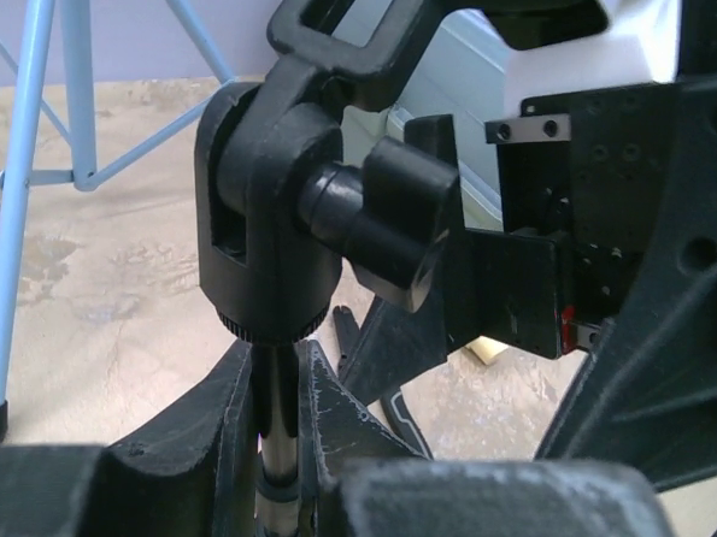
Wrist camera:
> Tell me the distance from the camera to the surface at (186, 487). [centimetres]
5 cm
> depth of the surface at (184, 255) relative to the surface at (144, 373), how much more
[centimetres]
9 cm
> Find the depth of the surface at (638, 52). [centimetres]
17 cm
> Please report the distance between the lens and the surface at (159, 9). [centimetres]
58 cm
